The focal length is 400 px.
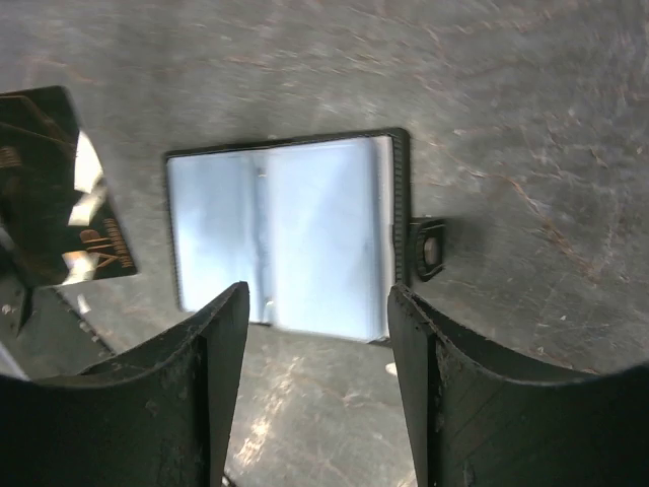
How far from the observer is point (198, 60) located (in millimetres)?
232

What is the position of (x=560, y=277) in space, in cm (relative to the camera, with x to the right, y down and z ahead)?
(9.4, 1.3, 15.6)

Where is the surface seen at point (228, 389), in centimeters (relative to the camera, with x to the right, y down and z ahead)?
(-2.9, 4.4, 12.1)

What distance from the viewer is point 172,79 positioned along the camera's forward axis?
9.62 inches

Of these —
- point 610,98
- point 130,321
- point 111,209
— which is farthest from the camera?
point 130,321

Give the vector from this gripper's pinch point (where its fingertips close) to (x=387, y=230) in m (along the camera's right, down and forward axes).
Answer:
(0.031, -0.024, 0.029)

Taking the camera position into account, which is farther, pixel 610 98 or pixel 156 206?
pixel 156 206

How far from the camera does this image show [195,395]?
0.295 feet

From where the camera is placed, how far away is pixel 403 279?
181 mm

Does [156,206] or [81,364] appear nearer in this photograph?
[156,206]

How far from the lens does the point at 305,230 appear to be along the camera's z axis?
20.2 centimetres

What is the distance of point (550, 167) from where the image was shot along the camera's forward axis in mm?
153

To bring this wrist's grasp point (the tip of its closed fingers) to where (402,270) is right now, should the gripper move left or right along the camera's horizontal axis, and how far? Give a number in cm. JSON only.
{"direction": "right", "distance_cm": 3.8}

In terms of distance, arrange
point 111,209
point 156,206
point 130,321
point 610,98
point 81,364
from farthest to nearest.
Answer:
1. point 81,364
2. point 130,321
3. point 156,206
4. point 111,209
5. point 610,98

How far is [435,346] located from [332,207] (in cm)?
11.0

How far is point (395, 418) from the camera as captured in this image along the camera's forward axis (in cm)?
20.2

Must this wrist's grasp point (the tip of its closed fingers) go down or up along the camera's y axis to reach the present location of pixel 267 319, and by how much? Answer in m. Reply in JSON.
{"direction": "down", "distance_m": 0.025}

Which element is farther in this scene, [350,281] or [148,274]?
[148,274]

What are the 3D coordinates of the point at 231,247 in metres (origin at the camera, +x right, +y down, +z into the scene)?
(-0.053, 0.001, 0.230)

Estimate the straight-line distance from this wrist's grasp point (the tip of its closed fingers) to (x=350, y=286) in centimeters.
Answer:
4.6

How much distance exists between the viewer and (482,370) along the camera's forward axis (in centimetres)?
7.1

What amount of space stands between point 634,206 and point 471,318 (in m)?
0.074

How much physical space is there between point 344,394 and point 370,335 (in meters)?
0.046

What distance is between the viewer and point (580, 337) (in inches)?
6.14

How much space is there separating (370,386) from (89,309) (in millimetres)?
251

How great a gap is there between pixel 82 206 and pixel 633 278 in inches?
8.70

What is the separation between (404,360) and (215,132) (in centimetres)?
17.2
